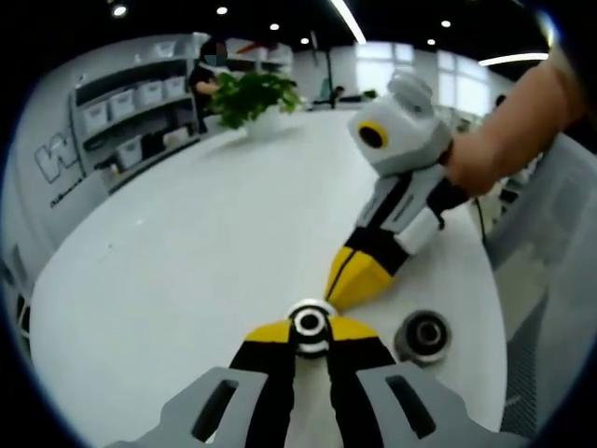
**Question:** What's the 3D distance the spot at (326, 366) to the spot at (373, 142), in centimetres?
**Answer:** Around 17.3 centimetres, point to point.

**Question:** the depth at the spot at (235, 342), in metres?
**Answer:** Depth: 0.130 metres.

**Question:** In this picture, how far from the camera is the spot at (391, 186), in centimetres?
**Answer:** 16.4 centimetres, roughly.

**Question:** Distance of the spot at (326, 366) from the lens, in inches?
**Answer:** The spot at (326, 366) sits about 4.4 inches away.

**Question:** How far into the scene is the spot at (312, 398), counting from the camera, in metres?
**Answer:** It's 0.094 metres away.

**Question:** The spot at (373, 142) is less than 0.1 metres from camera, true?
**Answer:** No

